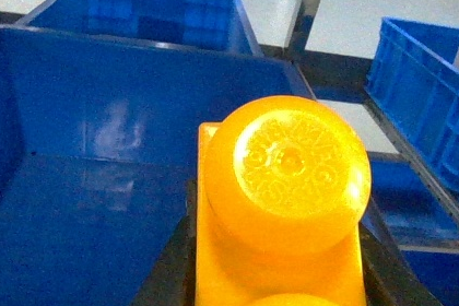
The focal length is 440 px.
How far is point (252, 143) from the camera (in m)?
0.070
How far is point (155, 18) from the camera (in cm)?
93.7
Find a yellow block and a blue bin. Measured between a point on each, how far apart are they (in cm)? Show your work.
Yellow block: pixel (284, 168), depth ≈ 6.8 cm
Blue bin: pixel (92, 6), depth ≈ 92.2 cm
Offset in the image plane ≈ 40.1 cm
Depth offset = 92.2 - 6.8 = 85.4 cm
Distance = sqrt(offset in the image plane^2 + depth offset^2) = sqrt(40.1^2 + 85.4^2) = 94.3 cm
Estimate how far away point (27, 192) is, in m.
0.515
